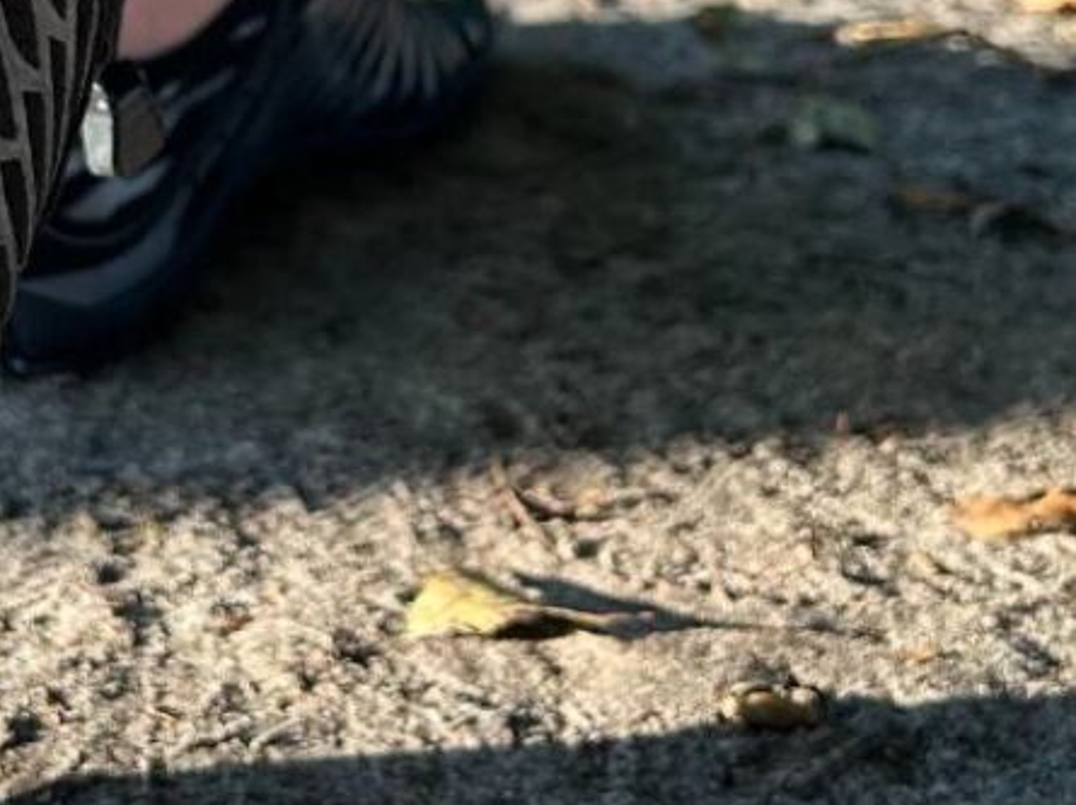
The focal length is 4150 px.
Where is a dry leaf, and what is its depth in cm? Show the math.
Pixel: (501, 612)
Edge pixels: (409, 603), (637, 624)
Apparent size = √((637 - 409)² + (624 - 603)²) = 229 px
Physical size ≈ 3.7 cm
Depth = focal length × physical size / apparent size = 4150 × 3.7 / 229 = 67.1 cm
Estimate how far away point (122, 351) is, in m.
0.775
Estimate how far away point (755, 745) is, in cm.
64.4
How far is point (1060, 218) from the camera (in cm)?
85.3
